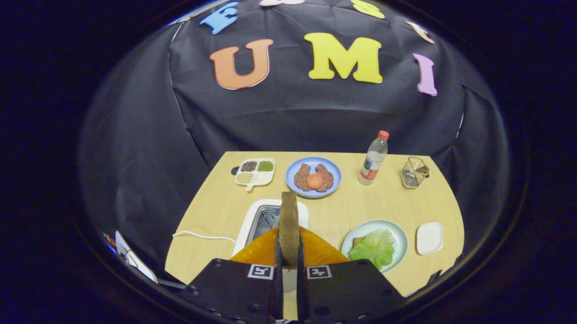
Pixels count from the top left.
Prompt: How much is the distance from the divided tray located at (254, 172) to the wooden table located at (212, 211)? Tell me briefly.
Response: I get 23.7 cm.

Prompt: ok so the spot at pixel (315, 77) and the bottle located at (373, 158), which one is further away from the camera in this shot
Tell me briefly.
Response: the spot at pixel (315, 77)

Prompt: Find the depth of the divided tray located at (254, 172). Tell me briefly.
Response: It's 54.1 cm away.

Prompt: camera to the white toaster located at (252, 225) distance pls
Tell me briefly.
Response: Roughly 23.5 cm from the viewpoint.

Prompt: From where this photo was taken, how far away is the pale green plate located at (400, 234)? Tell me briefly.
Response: Estimated at 28.5 cm.

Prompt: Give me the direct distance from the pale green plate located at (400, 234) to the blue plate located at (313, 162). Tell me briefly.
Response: Roughly 45.2 cm.

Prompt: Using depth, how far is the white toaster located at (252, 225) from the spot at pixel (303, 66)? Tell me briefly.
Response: I get 69.1 cm.

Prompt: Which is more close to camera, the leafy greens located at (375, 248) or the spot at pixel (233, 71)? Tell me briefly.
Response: The leafy greens located at (375, 248) sits closer.

